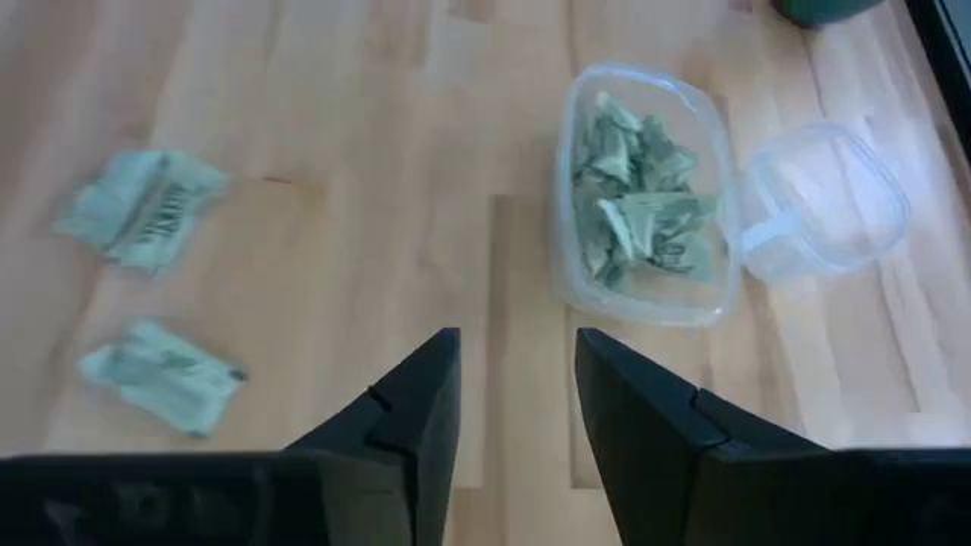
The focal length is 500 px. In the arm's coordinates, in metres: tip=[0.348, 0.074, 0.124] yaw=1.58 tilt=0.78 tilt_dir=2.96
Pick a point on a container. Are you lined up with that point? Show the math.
Container: at (797, 219)
Where the gripper would land if lowered vertically: (453, 420)
Offset right in the picture ≈ 0.177 m
Offset up in the picture ≈ 0.102 m
Picture right, in the arm's axes = (cos(yaw), sin(yaw)) = (cos(1.58), sin(1.58)) = (-0.009, 1.000)
Picture up, in the arm's axes = (-sin(yaw), cos(yaw)) = (-1.000, -0.009)
Move = offset right × picture right + offset up × picture up = 0.177 × (-0.009, 1.000) + 0.102 × (-1.000, -0.009) = (-0.104, 0.176) m
New position = tip + move = (0.348, 0.074) + (-0.104, 0.176) = (0.244, 0.250) m
Distance to move = √((-0.104)² + 0.176²) = 0.204 m
Lined up (within 0.02 m)? 0.204 ≥ 0.02, so no
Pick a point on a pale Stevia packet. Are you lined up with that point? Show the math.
Pale Stevia packet: at (167, 376)
Where the gripper would land if lowered vertically: (453, 420)
Offset right in the picture ≈ -0.122 m
Offset up in the picture ≈ 0.013 m
Picture right, in the arm's axes = (cos(yaw), sin(yaw)) = (cos(1.58), sin(1.58)) = (-0.009, 1.000)
Picture up, in the arm's axes = (-sin(yaw), cos(yaw)) = (-1.000, -0.009)
Move = offset right × picture right + offset up × picture up = -0.122 × (-0.009, 1.000) + 0.013 × (-1.000, -0.009) = (-0.012, -0.122) m
New position = tip + move = (0.348, 0.074) + (-0.012, -0.122) = (0.336, -0.048) m
Distance to move = √((-0.012)² + (-0.122)²) = 0.123 m
Lined up (within 0.02 m)? 0.123 ≥ 0.02, so no
